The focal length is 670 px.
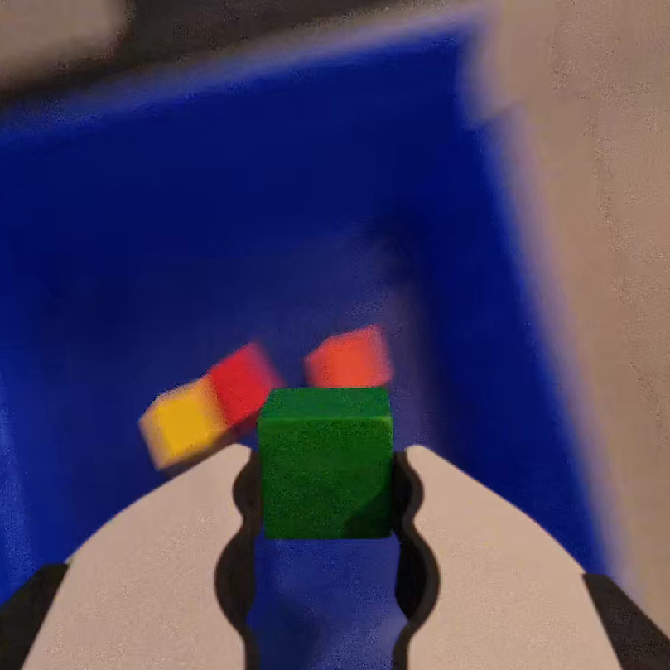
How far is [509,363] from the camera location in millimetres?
247

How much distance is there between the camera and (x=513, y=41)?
371mm

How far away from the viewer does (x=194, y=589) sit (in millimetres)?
84

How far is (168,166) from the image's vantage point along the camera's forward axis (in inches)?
10.77

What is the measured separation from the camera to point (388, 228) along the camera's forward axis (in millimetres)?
340
